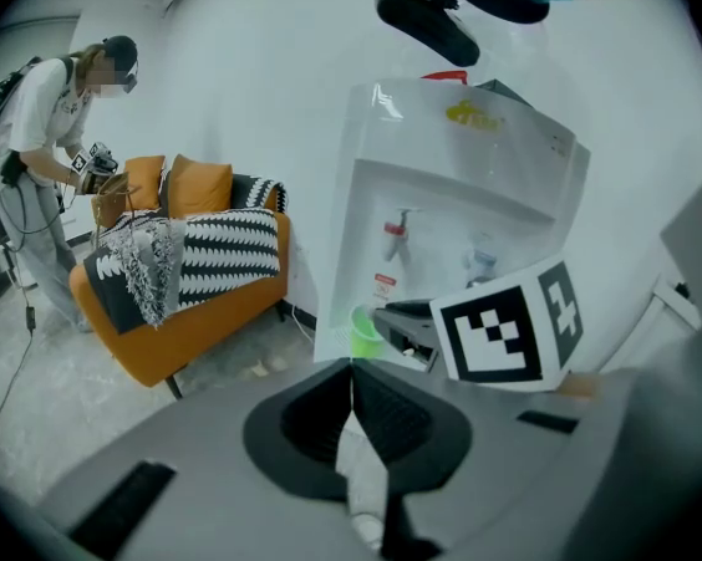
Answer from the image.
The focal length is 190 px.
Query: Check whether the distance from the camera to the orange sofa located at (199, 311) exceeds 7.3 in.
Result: yes
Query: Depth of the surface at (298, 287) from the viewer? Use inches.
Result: 33.2 in
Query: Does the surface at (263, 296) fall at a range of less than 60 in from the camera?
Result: yes
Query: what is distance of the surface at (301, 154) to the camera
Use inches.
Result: 22.0 in
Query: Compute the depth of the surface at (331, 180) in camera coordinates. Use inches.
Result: 22.1 in
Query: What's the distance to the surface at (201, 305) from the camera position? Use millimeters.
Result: 452 mm
